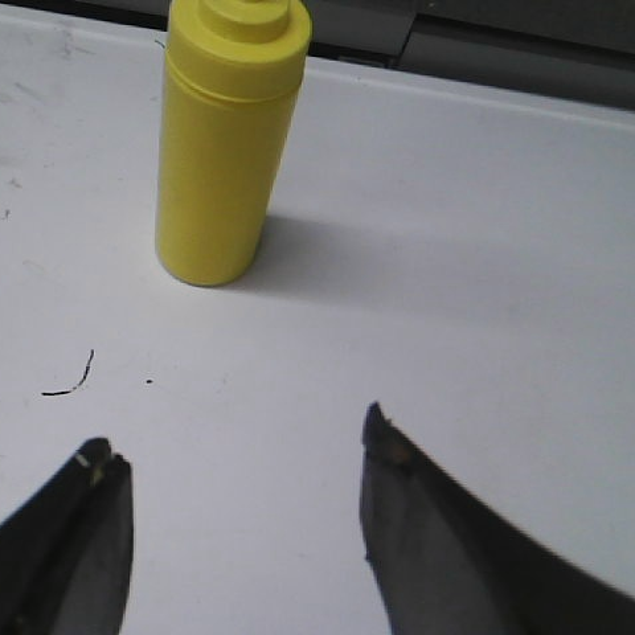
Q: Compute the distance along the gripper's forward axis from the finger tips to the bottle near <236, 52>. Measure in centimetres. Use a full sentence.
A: The forward distance from the fingertips along the gripper's axis to the bottle near <236, 52> is 18.0 centimetres.
